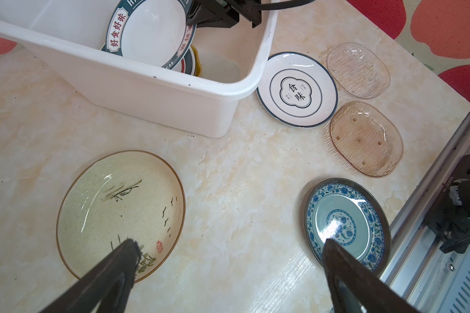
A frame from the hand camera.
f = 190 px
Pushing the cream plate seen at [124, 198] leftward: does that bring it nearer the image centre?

No

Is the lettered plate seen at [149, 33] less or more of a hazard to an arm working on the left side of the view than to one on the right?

More

